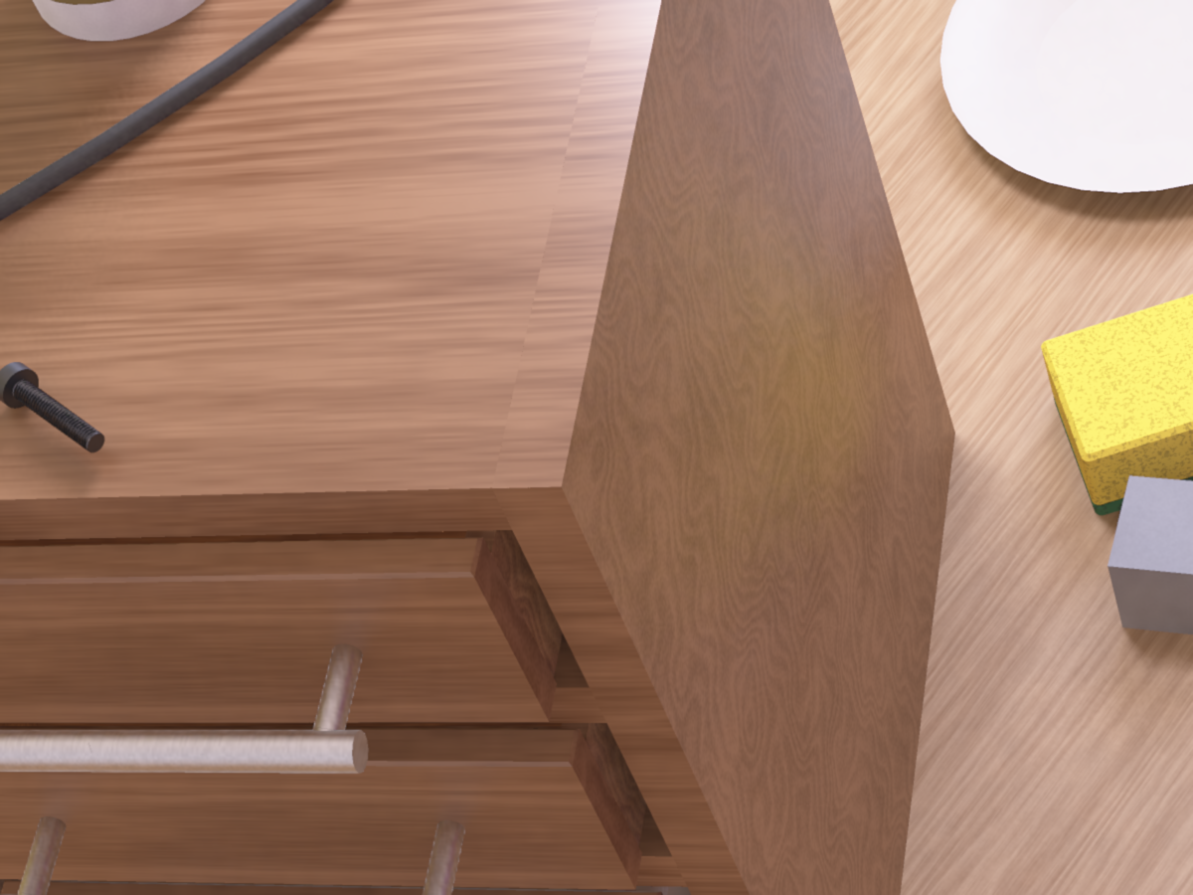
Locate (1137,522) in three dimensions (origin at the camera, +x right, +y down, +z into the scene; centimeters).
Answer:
(19.4, 2.7, 113.0)

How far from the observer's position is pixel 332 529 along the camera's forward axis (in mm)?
796

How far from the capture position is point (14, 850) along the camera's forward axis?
947 mm

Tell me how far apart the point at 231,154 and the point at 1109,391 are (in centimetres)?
42.6

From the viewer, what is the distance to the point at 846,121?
1.063 metres

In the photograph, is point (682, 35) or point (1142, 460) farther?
point (1142, 460)

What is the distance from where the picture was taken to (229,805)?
0.901 metres

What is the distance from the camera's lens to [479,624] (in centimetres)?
79.9

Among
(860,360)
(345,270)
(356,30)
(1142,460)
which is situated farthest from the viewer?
(1142,460)

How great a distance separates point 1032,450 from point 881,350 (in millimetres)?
131

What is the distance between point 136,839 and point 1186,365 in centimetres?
45.2

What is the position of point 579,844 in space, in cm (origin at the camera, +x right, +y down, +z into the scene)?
(-0.5, 11.1, 88.6)

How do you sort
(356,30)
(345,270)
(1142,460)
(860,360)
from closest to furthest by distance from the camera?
(345,270)
(356,30)
(860,360)
(1142,460)

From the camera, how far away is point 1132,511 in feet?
3.717

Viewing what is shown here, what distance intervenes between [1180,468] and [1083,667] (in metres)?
0.085

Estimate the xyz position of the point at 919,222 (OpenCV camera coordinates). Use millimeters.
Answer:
(132, -92, 1296)

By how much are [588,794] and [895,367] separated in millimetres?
310

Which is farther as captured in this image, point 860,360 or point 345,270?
point 860,360

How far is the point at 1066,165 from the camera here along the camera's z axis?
127.3 centimetres

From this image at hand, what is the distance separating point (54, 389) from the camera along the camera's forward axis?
829 mm

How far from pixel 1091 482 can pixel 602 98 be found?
15.34 inches

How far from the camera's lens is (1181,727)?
1.121 metres
